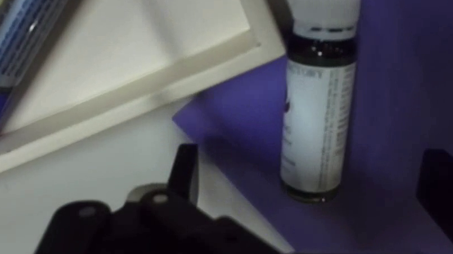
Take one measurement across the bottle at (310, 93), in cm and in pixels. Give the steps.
Real size ≈ 2.3 cm
Edge pixels: (286, 92), (352, 96)
Size in pixels = √((352 - 286)² + (96 - 92)²) = 66 px
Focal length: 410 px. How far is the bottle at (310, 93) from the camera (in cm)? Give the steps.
Depth = focal length · real size / size in pixels = 410 · 2.3 / 66 = 14.3 cm
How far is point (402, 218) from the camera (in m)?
0.190
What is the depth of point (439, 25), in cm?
15.2
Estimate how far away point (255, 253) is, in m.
0.087
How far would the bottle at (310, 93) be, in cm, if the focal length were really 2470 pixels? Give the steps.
Depth = focal length · real size / size in pixels = 2470 · 2.3 / 66 = 86.1 cm
